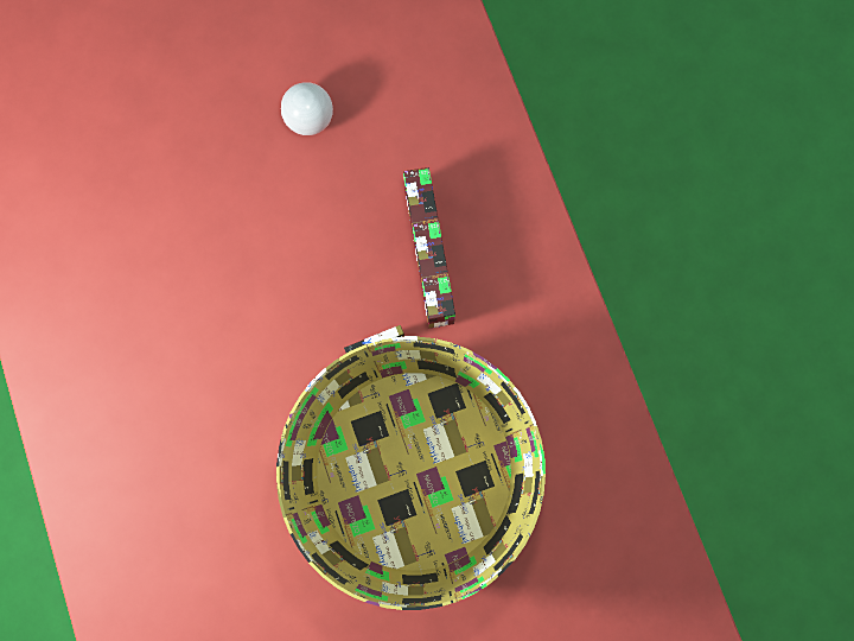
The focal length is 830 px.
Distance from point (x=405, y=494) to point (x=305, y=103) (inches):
16.8
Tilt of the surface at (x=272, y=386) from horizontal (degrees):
0
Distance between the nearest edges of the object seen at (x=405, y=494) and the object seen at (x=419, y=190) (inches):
1.5
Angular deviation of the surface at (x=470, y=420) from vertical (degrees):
90
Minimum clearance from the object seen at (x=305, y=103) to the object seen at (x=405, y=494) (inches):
10.5
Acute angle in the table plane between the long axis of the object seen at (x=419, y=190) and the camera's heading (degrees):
8
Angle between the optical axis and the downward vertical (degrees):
10
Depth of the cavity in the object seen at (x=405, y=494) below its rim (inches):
5.7
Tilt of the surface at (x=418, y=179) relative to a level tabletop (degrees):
0
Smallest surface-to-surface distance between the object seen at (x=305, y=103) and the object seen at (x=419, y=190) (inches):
4.2
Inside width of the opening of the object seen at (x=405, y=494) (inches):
9.1
